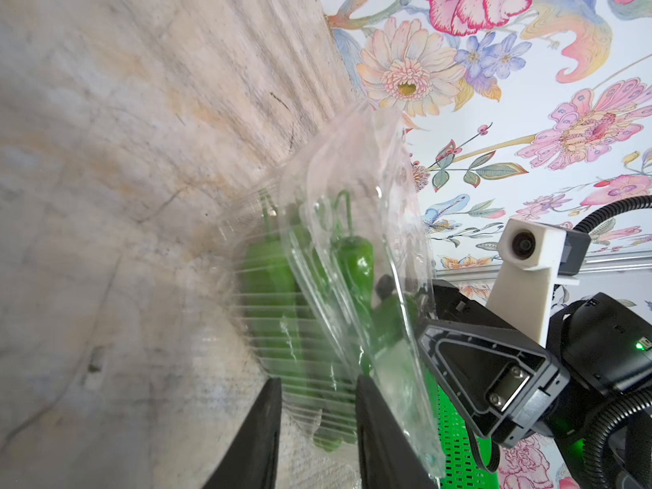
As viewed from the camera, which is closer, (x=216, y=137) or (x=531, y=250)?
(x=216, y=137)

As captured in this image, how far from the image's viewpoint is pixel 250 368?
0.126 m

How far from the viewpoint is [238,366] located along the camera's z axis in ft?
0.395

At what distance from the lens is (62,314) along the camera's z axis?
6.8 centimetres

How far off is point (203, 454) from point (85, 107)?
114mm

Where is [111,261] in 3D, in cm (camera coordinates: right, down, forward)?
(-6.4, 0.5, 8.0)

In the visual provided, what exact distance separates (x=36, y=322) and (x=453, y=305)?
0.779 ft

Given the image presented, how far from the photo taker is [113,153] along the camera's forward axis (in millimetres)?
83

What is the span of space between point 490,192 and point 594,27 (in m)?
0.274

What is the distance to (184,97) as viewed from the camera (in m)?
0.110

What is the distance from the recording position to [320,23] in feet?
0.889

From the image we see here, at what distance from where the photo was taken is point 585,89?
344 mm

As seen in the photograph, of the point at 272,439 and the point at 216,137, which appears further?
the point at 216,137

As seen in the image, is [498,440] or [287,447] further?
[498,440]

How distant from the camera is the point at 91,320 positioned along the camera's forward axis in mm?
74

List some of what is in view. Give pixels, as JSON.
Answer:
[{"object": "clear lid", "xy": [390, 238]}]

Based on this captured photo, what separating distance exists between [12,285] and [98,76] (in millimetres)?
61

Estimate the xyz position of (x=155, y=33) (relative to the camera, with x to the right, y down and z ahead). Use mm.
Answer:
(-65, -76, 101)
